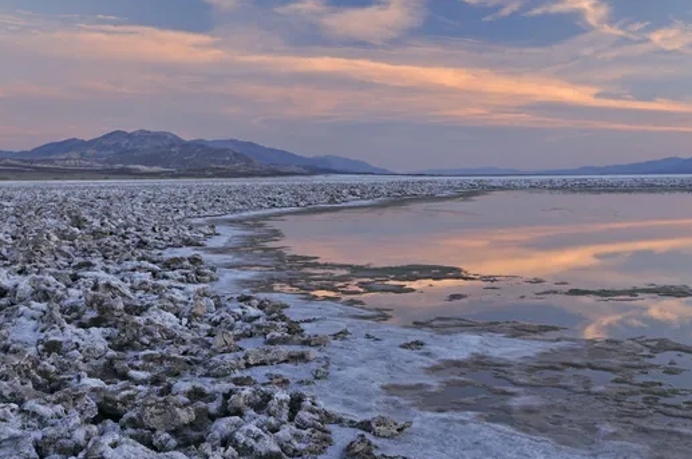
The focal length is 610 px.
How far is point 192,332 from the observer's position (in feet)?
27.3

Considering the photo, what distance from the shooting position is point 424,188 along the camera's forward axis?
6296 cm

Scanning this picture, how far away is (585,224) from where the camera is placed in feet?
82.0

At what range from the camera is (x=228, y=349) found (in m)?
7.72

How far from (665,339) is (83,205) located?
28358 millimetres

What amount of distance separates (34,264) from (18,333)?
4960mm

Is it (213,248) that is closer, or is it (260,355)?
(260,355)

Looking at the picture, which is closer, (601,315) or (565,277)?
(601,315)

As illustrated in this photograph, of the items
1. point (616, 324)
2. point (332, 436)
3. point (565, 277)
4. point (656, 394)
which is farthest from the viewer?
point (565, 277)

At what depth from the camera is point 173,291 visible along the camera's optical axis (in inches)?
408

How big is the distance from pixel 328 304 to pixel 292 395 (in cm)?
472

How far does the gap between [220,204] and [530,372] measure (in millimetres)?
29642

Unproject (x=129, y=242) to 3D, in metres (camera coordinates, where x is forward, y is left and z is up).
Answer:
(17.01, 6.03, -0.37)

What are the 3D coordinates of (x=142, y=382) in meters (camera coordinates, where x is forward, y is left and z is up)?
(6.40, 2.12, -1.59)

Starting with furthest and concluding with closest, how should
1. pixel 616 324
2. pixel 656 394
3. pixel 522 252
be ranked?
pixel 522 252
pixel 616 324
pixel 656 394

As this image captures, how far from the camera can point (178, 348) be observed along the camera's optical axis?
300 inches

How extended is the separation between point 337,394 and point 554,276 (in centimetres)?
833

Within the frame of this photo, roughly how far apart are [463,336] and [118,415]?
477 centimetres

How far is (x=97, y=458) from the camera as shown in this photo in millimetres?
4326

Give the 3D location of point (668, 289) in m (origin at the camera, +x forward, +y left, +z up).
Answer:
(11.61, -6.09, -1.14)

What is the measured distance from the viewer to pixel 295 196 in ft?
145

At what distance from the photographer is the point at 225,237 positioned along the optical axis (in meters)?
20.4

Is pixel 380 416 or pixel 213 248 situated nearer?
pixel 380 416
